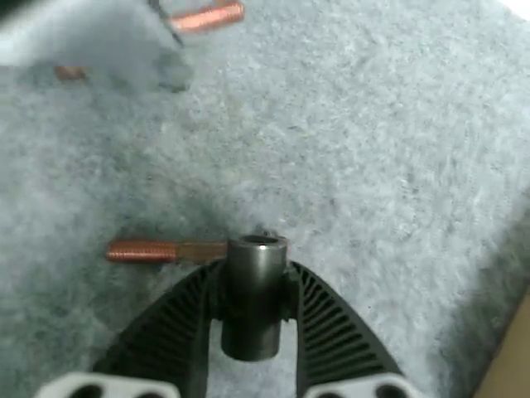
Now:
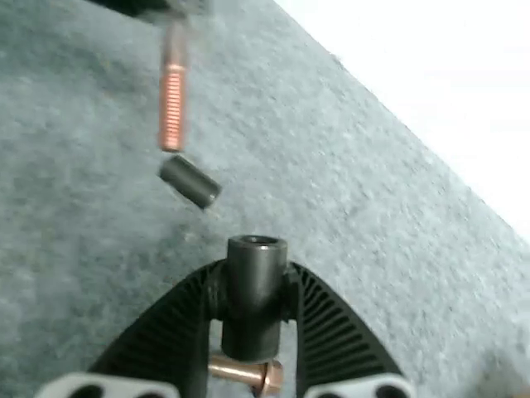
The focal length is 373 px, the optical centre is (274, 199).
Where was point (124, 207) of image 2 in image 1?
[87, 109]
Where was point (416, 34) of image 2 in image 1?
out of view
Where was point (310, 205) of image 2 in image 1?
[307, 66]
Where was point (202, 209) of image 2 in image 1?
[177, 95]
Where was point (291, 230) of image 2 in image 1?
[287, 99]
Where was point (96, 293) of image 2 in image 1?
[76, 204]
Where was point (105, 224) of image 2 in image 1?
[69, 131]
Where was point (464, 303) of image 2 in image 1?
[501, 143]
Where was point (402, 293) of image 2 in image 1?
[426, 144]
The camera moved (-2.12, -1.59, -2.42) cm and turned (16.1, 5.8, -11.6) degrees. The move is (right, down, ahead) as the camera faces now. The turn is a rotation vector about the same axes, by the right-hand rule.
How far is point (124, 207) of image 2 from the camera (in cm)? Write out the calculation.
Match in image 1: (87, 109)
Lens distortion: small
With the camera's turn undone = (87, 109) rotated by (-16.1, -5.8, 11.6) degrees = (59, 173)
Parallax in x = 59 - 124 = -65 px
Pixels from centre = 59 - 274 = -215 px
Depth = (focal length * move right - pixels from centre * move ahead) / parallax = (373 * (-2.12) - (-215) * (-2.42)) / (-65) = (-790.76 - 520.3) / (-65) = -1311.06 / (-65) = 20.2 cm
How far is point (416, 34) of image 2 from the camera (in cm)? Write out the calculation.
Match in image 1: out of view, so can't triangulate
Depth by eye: about 39.3 cm
